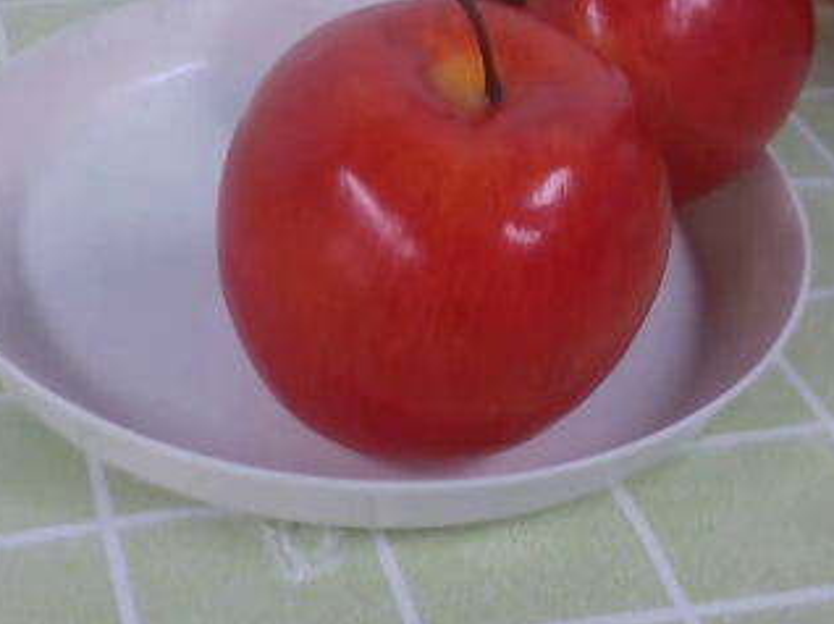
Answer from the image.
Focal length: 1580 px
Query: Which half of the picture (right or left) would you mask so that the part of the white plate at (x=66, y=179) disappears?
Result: left
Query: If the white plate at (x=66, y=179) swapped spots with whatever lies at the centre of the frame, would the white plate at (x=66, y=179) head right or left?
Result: right
